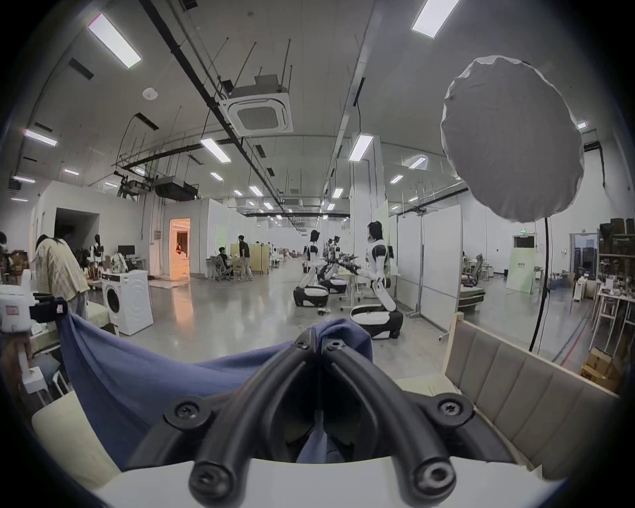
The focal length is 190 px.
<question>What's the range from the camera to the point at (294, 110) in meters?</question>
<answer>4.43m</answer>
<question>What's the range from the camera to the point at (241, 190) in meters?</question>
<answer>7.73m</answer>
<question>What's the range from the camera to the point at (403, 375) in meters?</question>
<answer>1.45m</answer>
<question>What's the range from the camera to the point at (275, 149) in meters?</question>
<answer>6.59m</answer>
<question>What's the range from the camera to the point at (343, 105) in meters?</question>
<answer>4.11m</answer>
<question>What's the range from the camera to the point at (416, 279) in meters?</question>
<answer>3.16m</answer>
